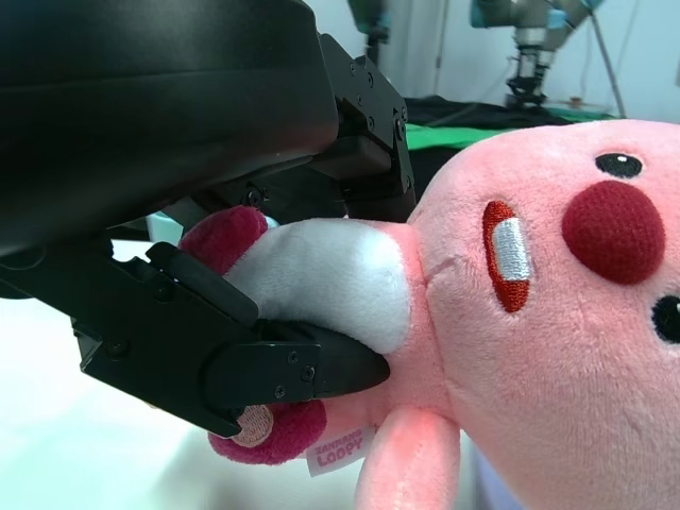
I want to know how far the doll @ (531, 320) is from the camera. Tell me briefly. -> The doll @ (531, 320) lies at roughly 87 mm from the camera.
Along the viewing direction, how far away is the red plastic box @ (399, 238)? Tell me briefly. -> I can't see the red plastic box here.
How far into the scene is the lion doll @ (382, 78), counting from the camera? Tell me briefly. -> I can't see the lion doll here.
